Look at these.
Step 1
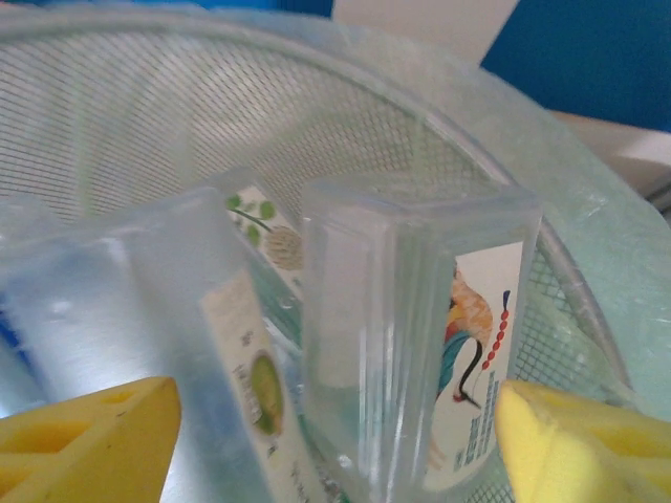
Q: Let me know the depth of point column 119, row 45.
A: 5.3 in.
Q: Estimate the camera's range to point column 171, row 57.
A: 5.5 in.
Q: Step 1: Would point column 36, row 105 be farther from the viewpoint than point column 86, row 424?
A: Yes.
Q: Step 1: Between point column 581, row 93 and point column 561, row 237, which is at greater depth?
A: Point column 581, row 93.
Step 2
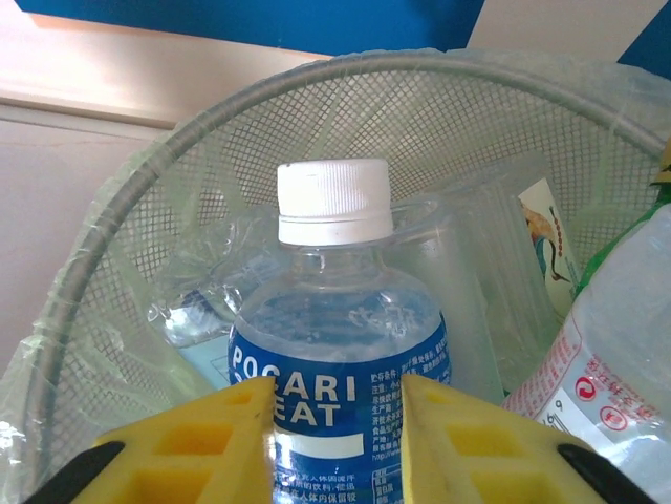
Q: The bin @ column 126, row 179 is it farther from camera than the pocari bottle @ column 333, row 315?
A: Yes.
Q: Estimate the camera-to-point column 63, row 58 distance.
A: 17.3 in.
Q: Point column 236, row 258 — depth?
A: 6.3 in.
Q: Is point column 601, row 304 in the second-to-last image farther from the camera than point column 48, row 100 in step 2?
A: No.
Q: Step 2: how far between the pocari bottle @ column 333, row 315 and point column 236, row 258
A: 2.9 in.
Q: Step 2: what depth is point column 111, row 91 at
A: 18.7 in.
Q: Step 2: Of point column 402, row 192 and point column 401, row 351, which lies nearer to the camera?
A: Point column 401, row 351.
